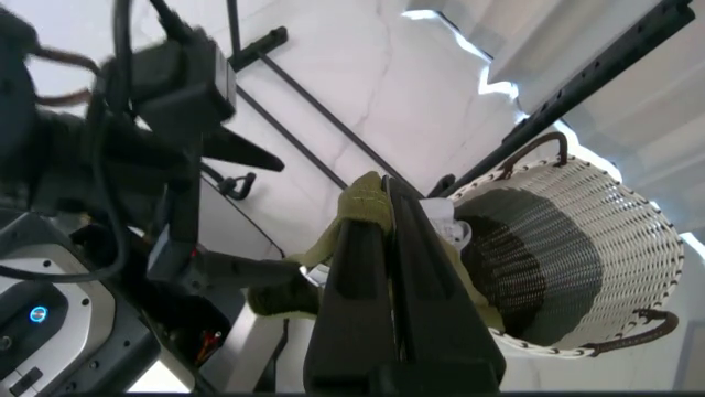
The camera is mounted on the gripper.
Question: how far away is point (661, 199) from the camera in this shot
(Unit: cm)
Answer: About 115 cm.

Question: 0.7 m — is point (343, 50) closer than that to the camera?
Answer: Nope

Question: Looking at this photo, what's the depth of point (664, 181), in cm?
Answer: It's about 111 cm away.

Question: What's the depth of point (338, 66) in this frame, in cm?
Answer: I'd say 118 cm.

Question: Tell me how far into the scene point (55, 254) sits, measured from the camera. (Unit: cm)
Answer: Approximately 38 cm.

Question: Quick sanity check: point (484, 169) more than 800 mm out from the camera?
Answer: Nope

